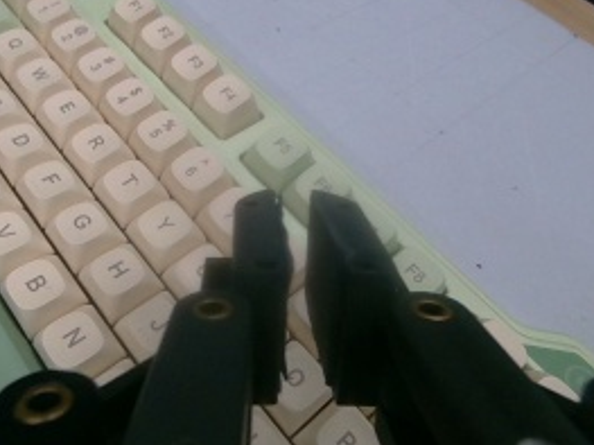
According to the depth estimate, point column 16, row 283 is 12.2 centimeters from the camera.
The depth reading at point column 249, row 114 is 17.0 centimeters.
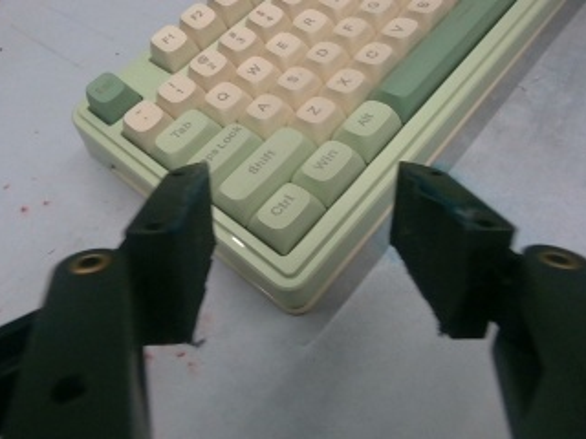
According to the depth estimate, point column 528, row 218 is 14.8 centimeters from the camera.
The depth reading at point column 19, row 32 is 29.2 centimeters.
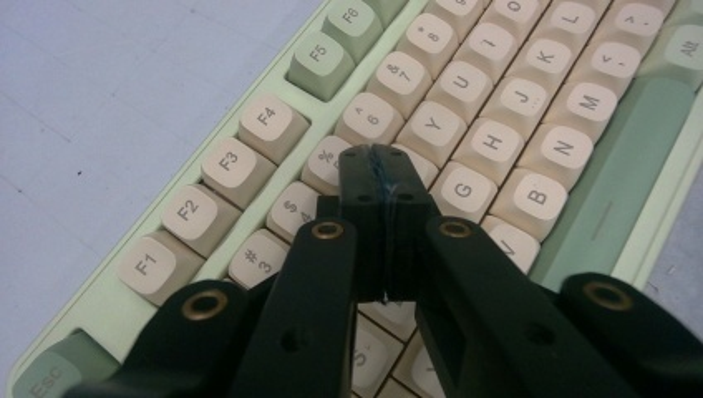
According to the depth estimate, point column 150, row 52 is 18.3 centimeters from the camera.
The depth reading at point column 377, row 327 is 9.9 centimeters.
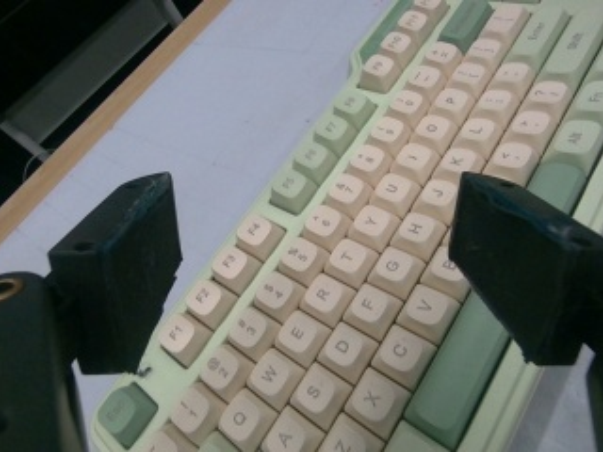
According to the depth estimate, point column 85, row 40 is 145.4 centimeters from the camera.
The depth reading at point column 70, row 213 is 32.4 centimeters.
